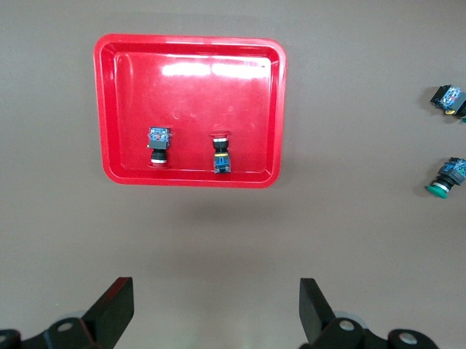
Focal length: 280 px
How much does the wrist need to advance for the fingertips to be even with the red tray at <198, 86>? Roughly is fine.

372 millimeters

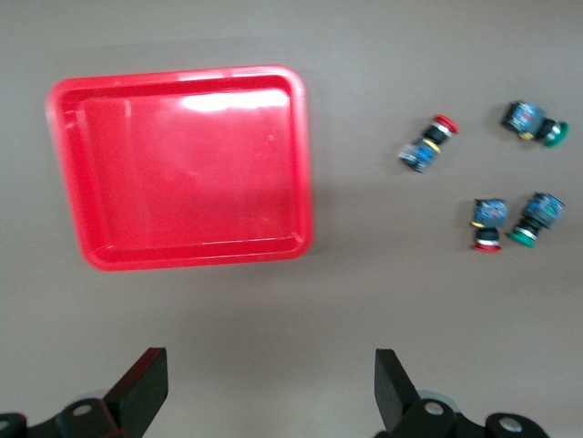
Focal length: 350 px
How much does the wrist need to advance for the fingertips to be even with the red tray at <185, 164>? Roughly is fine.

348 millimeters

